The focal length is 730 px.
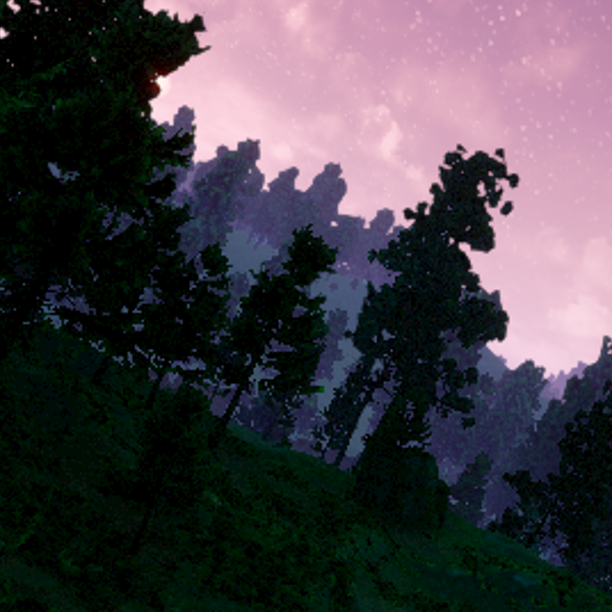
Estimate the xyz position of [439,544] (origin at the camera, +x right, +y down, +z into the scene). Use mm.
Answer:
(6392, 11440, 36943)

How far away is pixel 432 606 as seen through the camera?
103 feet

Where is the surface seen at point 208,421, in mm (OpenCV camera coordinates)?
(-5073, 5792, 37870)

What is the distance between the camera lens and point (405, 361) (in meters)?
73.7

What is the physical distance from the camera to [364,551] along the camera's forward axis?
31.6 metres

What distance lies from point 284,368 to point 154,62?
19.8m

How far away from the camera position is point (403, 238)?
3105 inches

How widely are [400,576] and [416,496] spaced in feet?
17.2

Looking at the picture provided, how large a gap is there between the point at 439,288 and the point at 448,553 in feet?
130

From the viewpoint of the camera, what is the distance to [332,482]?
40.0 m

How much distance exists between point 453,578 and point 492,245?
47359mm

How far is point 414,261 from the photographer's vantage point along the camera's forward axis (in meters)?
78.6

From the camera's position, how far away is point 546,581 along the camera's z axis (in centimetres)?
3384

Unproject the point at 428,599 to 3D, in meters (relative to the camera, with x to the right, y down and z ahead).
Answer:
(5.04, 12.19, 32.08)

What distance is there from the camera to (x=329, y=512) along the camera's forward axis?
34259 millimetres

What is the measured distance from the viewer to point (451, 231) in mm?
75732
